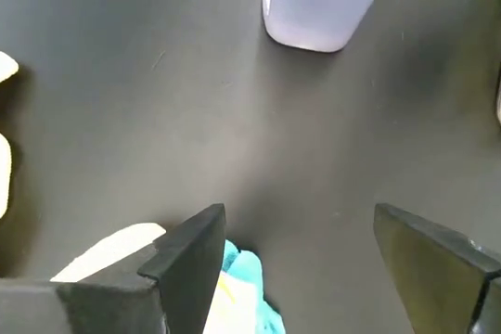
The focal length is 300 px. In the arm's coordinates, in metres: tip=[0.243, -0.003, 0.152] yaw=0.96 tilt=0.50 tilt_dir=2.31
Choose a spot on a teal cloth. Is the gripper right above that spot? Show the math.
Teal cloth: pixel (242, 263)
Spot straight below the gripper: (263, 215)
Offset right in the image ≈ -0.019 m
Offset up in the image ≈ -0.038 m
Image right, in the arm's axes = (cos(yaw), sin(yaw)) = (cos(0.96), sin(0.96)) = (0.574, 0.819)
Image up, in the arm's axes = (-sin(yaw), cos(yaw)) = (-0.819, 0.574)
Move = offset right × image right + offset up × image up = -0.019 × (0.574, 0.819) + (-0.038) × (-0.819, 0.574) = (0.020, -0.037) m
Target = tip + move = (0.243, -0.003) + (0.020, -0.037) = (0.263, -0.040) m
Distance to move = √(0.020² + (-0.037)²) = 0.042 m
Lined up (within 0.02 m)? 0.042 ≥ 0.02, so no
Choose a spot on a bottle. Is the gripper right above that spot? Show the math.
Bottle: pixel (310, 24)
Spot straight below the gripper: (263, 215)
Offset right in the image ≈ 0.033 m
Offset up in the image ≈ 0.152 m
Image right, in the arm's axes = (cos(yaw), sin(yaw)) = (cos(0.96), sin(0.96)) = (0.574, 0.819)
Image up, in the arm's axes = (-sin(yaw), cos(yaw)) = (-0.819, 0.574)
Move = offset right × image right + offset up × image up = 0.033 × (0.574, 0.819) + 0.152 × (-0.819, 0.574) = (-0.106, 0.114) m
Target = tip + move = (0.243, -0.003) + (-0.106, 0.114) = (0.137, 0.111) m
Distance to move = √((-0.106)² + 0.114²) = 0.156 m
Lined up (within 0.02 m)? 0.156 ≥ 0.02, so no
